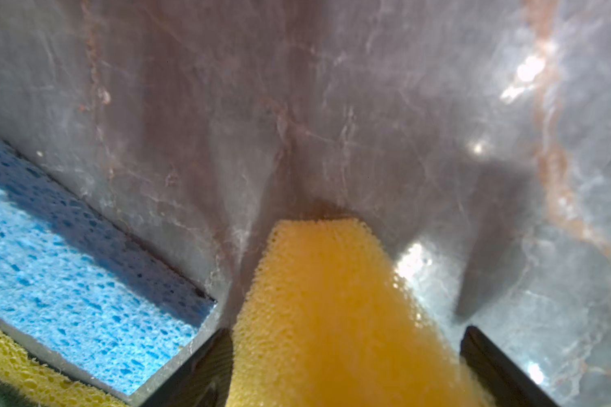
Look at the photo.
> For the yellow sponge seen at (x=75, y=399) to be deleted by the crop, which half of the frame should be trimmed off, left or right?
left
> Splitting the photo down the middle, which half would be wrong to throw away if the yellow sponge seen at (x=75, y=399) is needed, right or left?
left
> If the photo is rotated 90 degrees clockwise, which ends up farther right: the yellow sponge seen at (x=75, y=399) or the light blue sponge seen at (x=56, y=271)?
the light blue sponge
